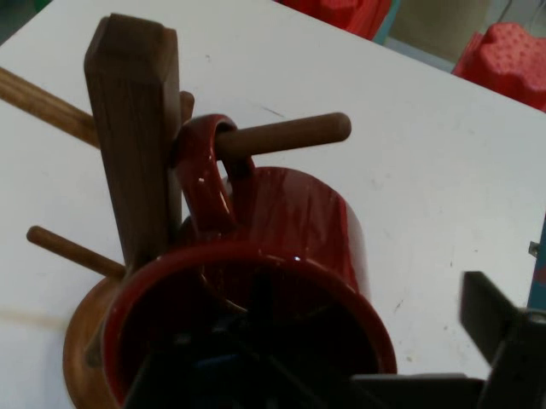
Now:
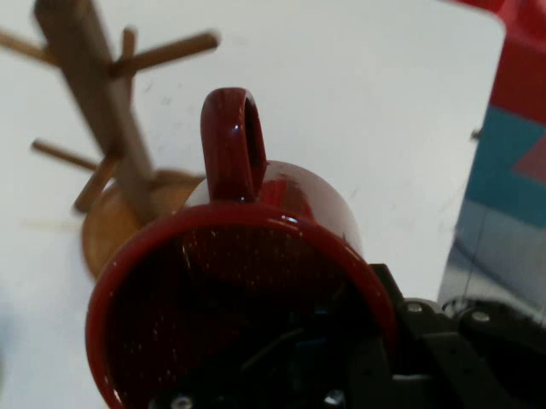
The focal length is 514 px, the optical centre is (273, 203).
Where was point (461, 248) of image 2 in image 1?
hidden
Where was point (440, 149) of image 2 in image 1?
[497, 260]
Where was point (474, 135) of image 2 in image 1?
[533, 248]
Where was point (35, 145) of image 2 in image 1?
[32, 235]
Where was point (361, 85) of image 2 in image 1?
[405, 179]
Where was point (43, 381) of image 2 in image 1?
out of view
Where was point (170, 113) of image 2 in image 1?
hidden
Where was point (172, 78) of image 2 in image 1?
hidden
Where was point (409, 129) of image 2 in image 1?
[461, 233]
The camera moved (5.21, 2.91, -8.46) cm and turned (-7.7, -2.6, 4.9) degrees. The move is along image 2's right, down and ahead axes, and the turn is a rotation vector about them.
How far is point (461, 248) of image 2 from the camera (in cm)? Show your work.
Match in image 1: hidden, so can't triangulate
Estimated depth: about 133.6 cm
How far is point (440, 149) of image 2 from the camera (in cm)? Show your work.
Match in image 1: (497, 260)
Lens distortion: small
Corrected for the turn = (497, 260) rotated by (7.7, 2.6, -4.9) degrees = (526, 171)
Shift in x = 526 - 440 = 86 px
Pixels from centre = 526 - 273 = 253 px
Depth = (focal length * move right - pixels from centre * move ahead) / shift = (514 * 5.21 - 253 * (-8.46)) / 86 = (2677.94 - (-2140.38)) / 86 = 4818.32 / 86 = 56.0 cm
